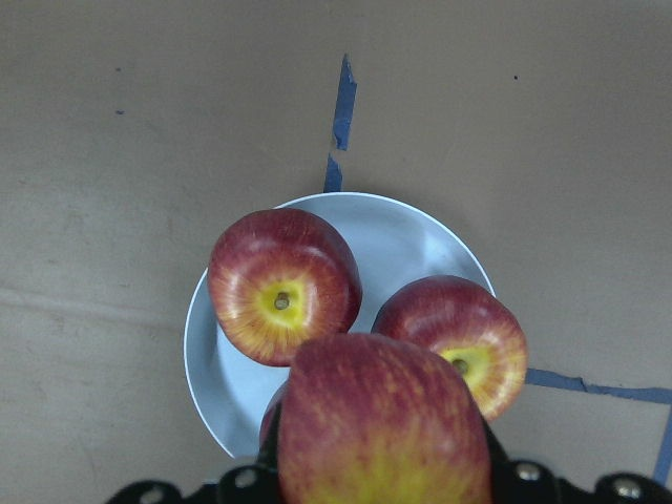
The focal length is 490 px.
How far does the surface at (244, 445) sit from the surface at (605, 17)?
About 0.322 metres

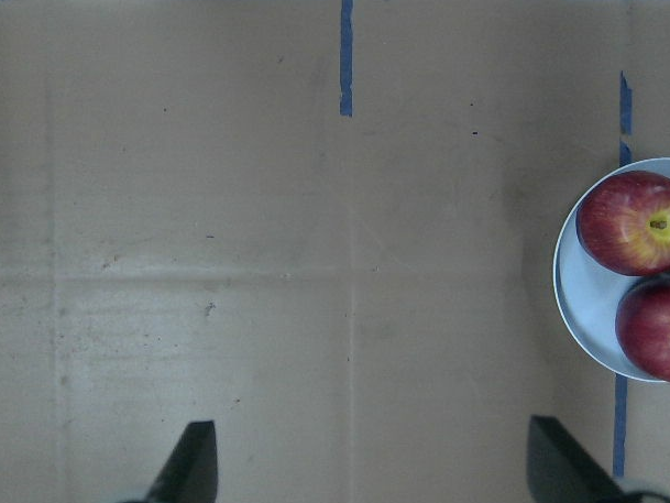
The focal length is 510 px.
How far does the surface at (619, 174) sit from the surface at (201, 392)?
About 0.376 metres

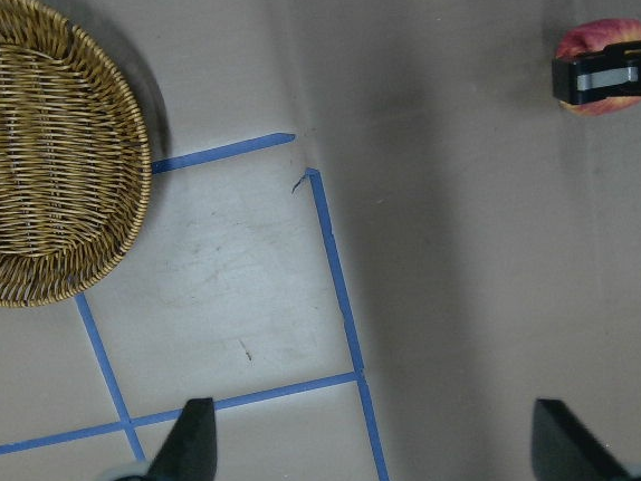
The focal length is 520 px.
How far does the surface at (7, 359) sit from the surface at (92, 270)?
About 0.141 metres

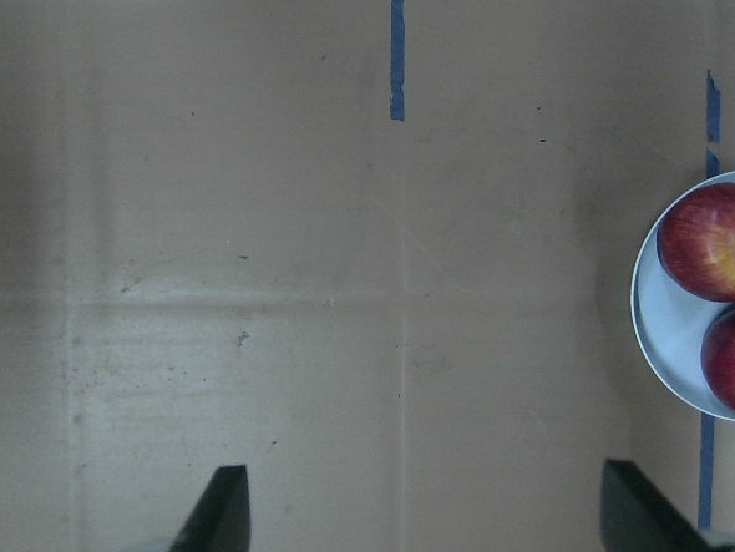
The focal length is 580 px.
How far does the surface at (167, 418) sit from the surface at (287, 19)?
About 0.308 metres

